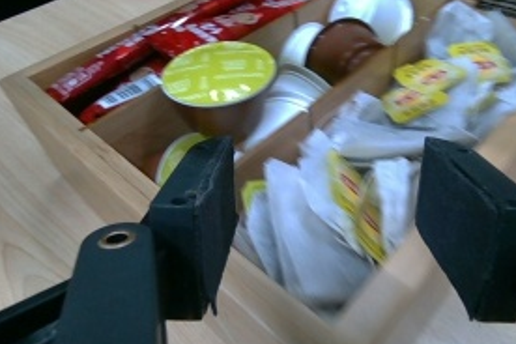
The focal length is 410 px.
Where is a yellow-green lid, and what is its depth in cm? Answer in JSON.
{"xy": [221, 71], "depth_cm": 18.8}
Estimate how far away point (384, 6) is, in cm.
24.6
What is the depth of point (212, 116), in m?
0.18
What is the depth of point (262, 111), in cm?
19.2
